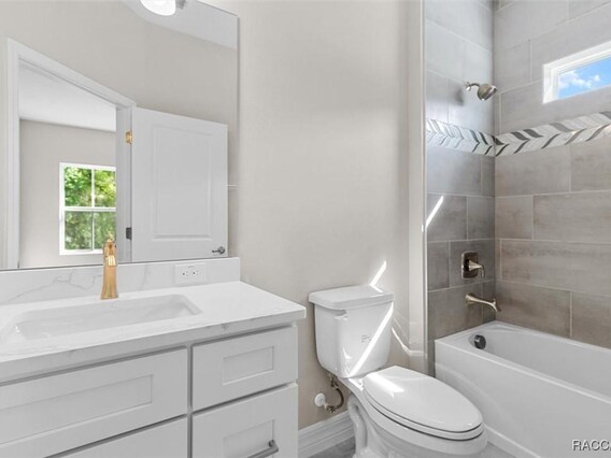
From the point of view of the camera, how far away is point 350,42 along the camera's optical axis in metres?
1.79

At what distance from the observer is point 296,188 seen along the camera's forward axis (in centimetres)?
160

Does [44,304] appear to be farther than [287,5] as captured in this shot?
No

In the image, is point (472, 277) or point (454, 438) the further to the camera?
point (472, 277)

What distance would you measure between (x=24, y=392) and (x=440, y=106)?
216 centimetres

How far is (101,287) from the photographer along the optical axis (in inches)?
46.2

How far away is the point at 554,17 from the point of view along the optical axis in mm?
2033

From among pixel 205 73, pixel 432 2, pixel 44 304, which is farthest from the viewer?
pixel 432 2

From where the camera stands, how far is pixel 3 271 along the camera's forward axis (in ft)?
3.44

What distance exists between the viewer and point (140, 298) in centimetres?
112

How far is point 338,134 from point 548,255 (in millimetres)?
1502

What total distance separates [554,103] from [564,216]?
681 millimetres

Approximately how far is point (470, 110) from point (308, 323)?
1.69 metres

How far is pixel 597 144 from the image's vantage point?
185 cm

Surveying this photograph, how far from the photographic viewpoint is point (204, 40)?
1.37 meters

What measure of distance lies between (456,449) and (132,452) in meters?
0.99

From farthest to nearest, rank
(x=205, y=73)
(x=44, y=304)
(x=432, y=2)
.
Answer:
(x=432, y=2) > (x=205, y=73) > (x=44, y=304)

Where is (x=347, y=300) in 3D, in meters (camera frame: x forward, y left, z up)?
(1.52, -0.19, -0.32)

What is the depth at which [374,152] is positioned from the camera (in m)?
1.88

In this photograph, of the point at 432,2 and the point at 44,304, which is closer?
the point at 44,304

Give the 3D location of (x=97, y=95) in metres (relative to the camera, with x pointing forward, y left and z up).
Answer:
(1.19, 0.73, 0.47)

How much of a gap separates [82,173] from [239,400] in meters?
0.90

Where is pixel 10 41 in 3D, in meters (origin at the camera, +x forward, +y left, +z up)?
(1.05, 0.91, 0.58)
